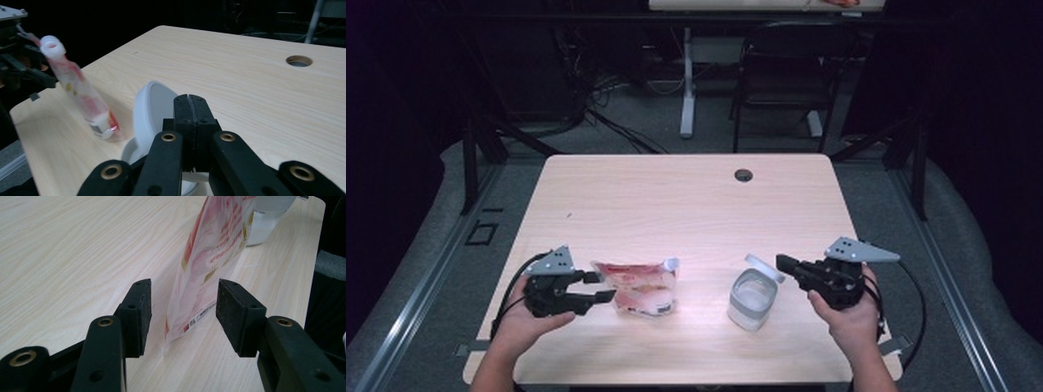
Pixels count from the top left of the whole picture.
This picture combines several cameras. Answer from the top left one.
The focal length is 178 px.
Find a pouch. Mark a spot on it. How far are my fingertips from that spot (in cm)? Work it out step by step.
Where the fingertips would meet: pixel (186, 111), depth ≈ 11.2 cm
Pouch: pixel (79, 92), depth ≈ 24.8 cm
Ahead = object depth − fingertip depth = 24.8 − 11.2 = 13.6 cm
Right of the fingertips ≈ -13.9 cm
Down from the fingertips ≈ -1.6 cm
Straight-line distance = √(ahead² + right² + down²) = √(13.6² + (-13.9)² + (-1.6)²) = 19.5 cm
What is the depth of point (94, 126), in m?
0.28
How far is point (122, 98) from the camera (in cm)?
41.6
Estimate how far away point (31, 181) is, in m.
0.40
